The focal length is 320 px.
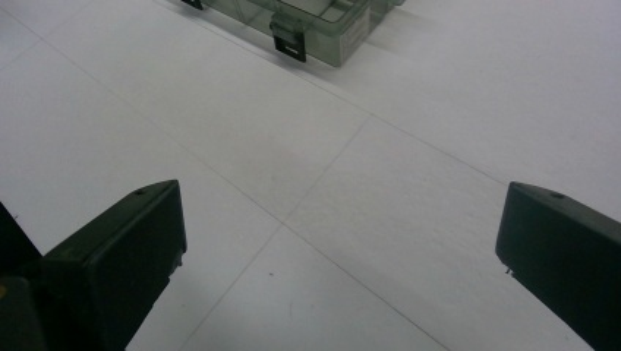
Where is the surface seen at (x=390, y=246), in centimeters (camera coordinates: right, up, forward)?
(4.4, -4.0, 17.6)

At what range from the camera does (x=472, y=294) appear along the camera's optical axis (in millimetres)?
161

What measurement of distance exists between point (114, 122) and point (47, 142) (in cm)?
5.4

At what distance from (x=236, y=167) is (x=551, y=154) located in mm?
192

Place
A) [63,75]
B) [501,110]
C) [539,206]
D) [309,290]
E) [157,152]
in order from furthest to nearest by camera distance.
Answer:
[63,75] → [157,152] → [501,110] → [309,290] → [539,206]

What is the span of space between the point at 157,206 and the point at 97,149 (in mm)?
197

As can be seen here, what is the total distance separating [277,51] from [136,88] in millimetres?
116

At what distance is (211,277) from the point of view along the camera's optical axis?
181 mm

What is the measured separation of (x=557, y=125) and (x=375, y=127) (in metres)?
0.109

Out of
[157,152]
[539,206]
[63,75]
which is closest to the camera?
[539,206]

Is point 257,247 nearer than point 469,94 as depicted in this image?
Yes

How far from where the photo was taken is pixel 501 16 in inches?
9.21

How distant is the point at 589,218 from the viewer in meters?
0.069

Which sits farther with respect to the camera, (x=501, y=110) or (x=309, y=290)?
(x=501, y=110)

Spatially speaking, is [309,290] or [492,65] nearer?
[309,290]

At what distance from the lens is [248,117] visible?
0.225 metres

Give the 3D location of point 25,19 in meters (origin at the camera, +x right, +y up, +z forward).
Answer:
(-0.279, 0.153, 0.312)

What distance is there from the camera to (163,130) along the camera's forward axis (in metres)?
0.231

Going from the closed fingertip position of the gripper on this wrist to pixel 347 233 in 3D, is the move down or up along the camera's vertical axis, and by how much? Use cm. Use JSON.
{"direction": "down", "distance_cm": 2.7}

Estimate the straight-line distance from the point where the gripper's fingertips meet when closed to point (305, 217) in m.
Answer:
0.080

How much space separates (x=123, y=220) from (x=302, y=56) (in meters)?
0.189

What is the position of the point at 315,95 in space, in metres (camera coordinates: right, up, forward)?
(0.004, 0.056, 0.225)

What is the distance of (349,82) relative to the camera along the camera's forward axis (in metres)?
0.226

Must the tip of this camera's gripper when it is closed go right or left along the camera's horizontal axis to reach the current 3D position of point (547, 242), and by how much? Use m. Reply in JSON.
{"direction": "right", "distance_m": 0.048}

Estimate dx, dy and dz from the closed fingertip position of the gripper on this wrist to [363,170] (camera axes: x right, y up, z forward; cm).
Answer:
(2.5, 0.9, 8.5)

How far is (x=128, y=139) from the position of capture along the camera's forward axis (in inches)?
9.12

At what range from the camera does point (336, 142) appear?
0.208 metres
